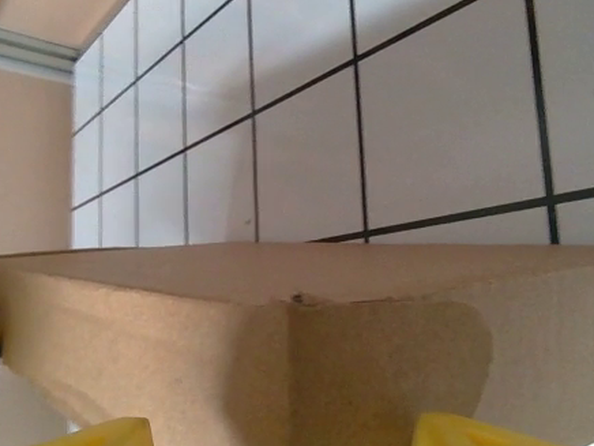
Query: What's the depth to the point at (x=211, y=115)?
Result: 43.1 cm
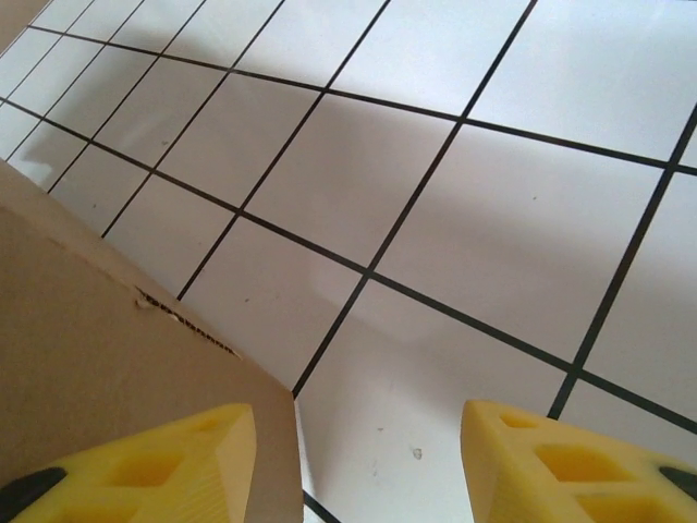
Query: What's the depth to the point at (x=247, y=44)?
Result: 34.2 cm
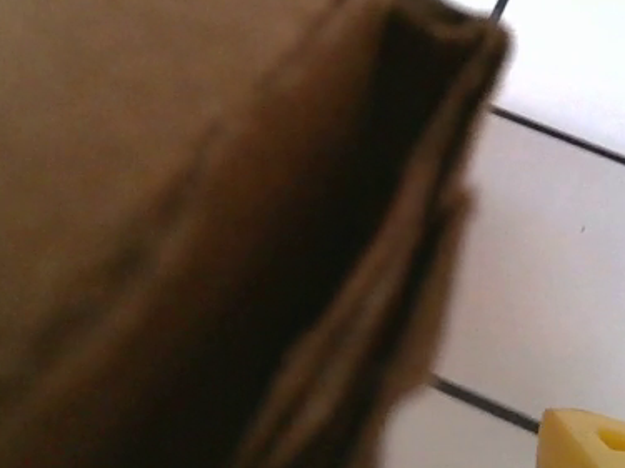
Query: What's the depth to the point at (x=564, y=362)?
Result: 18.4 cm
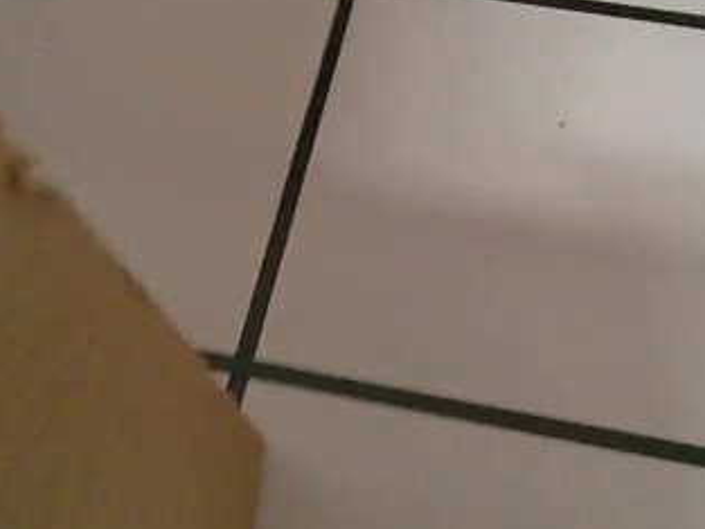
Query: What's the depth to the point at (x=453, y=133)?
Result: 19.5 cm
